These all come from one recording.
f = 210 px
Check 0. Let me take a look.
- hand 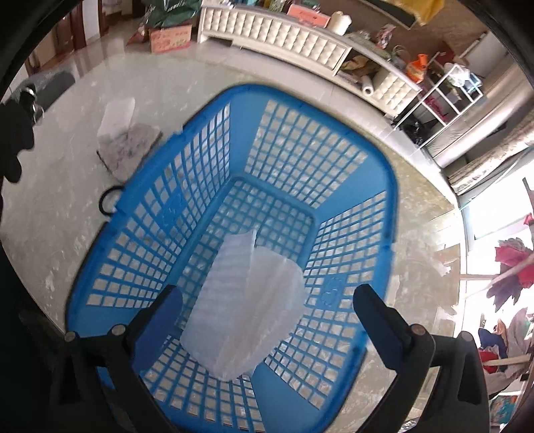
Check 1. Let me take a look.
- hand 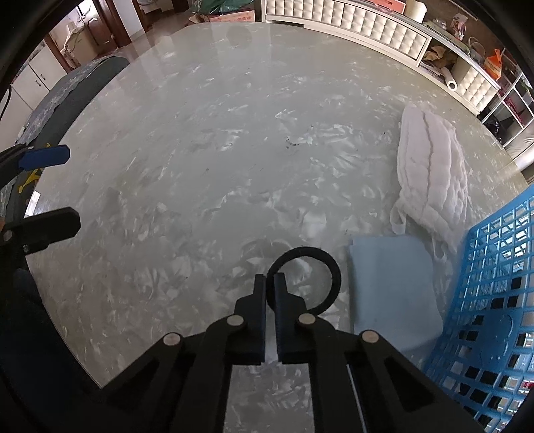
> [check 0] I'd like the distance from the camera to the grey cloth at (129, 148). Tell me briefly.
19.7 centimetres.
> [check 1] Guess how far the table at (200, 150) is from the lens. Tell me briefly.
13.1 centimetres.
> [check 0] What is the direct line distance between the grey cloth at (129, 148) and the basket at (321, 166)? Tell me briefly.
It's about 23.0 centimetres.
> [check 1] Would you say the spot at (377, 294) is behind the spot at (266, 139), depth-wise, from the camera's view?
No.
